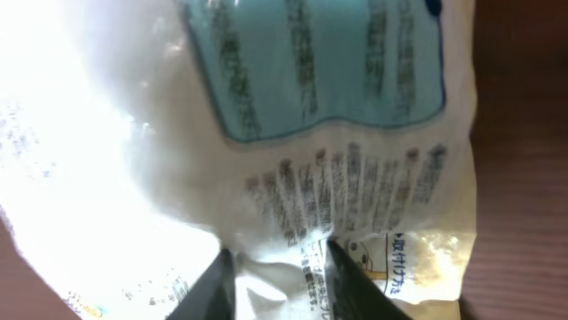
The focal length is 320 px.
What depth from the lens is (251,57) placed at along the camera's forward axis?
0.067 m

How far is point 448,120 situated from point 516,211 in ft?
0.113

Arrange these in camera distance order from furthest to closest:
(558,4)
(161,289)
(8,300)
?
(8,300)
(161,289)
(558,4)

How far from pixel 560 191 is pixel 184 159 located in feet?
0.315

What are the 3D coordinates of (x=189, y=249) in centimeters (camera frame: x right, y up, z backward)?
(-3.0, -2.8, -10.0)

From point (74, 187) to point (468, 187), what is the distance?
117mm

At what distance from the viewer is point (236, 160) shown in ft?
0.258

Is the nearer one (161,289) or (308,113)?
(308,113)

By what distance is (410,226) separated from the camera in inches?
3.63

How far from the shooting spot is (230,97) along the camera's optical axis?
7.1cm

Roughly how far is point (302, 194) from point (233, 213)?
0.019 metres

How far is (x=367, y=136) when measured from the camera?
0.076 m

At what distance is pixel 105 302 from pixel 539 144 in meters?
0.150

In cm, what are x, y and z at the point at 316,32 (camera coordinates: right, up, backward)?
(0.6, 2.6, -6.5)

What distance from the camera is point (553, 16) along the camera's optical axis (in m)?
0.070

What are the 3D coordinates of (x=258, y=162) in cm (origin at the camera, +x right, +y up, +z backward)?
(-0.6, -0.1, -7.8)

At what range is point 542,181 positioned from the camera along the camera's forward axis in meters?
0.084

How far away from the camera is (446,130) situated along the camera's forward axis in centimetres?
7.9

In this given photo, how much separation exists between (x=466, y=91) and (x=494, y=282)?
61 millimetres

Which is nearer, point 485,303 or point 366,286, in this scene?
point 366,286

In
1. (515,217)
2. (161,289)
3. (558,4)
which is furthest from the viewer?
(161,289)

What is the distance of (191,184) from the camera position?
8.3cm

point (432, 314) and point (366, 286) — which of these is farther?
point (432, 314)
